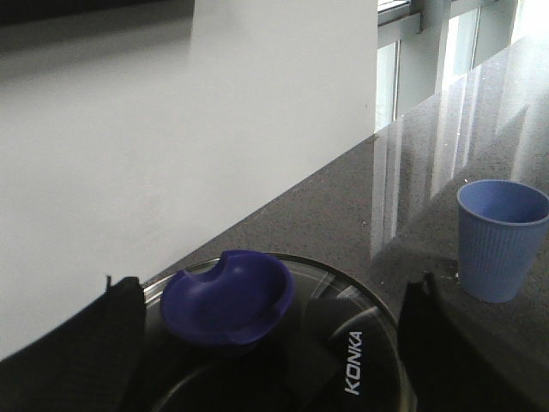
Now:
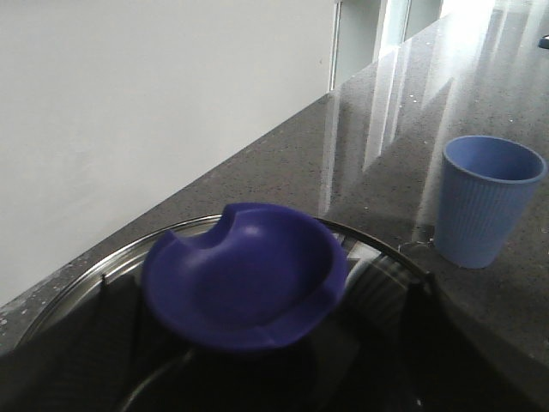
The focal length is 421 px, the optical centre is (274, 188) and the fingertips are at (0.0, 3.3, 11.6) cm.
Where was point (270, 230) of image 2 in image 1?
[250, 270]
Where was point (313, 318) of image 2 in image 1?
[266, 327]
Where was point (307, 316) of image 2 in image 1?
[262, 326]
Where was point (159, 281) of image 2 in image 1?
[171, 304]
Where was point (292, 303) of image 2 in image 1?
[256, 318]
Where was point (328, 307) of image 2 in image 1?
[275, 321]
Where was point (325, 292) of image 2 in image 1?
[274, 310]
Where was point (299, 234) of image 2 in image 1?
[269, 274]
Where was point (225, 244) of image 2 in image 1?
[219, 279]
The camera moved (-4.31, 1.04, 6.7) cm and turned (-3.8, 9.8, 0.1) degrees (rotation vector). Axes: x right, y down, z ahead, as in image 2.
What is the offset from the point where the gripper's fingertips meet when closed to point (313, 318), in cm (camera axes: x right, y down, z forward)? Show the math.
Same point in image 1: (266, 327)
Lens distortion: small
Corrected for the turn = (266, 327) rotated by (3.8, -9.8, -0.1) degrees = (194, 299)
Parallax in x = 194 - 313 = -119 px
Pixels from centre = 194 - 274 = -80 px
Depth = (focal length × move right - pixels from centre × move ahead) / parallax = (421 × (-4.31) - (-80) × 6.7) / (-119) = (-1814.51 - (-536)) / (-119) = -1278.51 / (-119) = 10.7 cm
Right of the camera = (x - centre x) × depth / focal length = (313 - 274) × 10.7 / 421 = 1.0 cm
Down from the camera = (y - centre y) × depth / focal length = (318 - 188) × 10.7 / 421 = 3.3 cm
From the fingertips = (right, down, depth) - fingertips = (1.0, 3.3, 10.7) - (0.0, 3.3, 11.6) = (1.0, 0.0, -0.9) cm
Between the fingers? yes
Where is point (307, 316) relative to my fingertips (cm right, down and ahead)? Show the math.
Same point in image 1: (262, 326)
Lens distortion: small
Corrected for the turn = (262, 326) rotated by (3.8, -9.8, -0.1) degrees = (190, 298)
Parallax in x = 190 - 307 = -117 px
Pixels from centre = 190 - 274 = -84 px
Depth = (focal length × move right - pixels from centre × move ahead) / parallax = (421 × (-4.31) - (-84) × 6.7) / (-117) = (-1814.51 - (-562.8)) / (-117) = -1251.71 / (-117) = 10.7 cm
Right of the camera = (x - centre x) × depth / focal length = (307 - 274) × 10.7 / 421 = 0.8 cm
Down from the camera = (y - centre y) × depth / focal length = (316 - 188) × 10.7 / 421 = 3.3 cm
From the fingertips = (right, down, depth) - fingertips = (0.8, 3.3, 10.7) - (0.0, 3.3, 11.6) = (0.8, 0.0, -0.9) cm
Between the fingers? yes
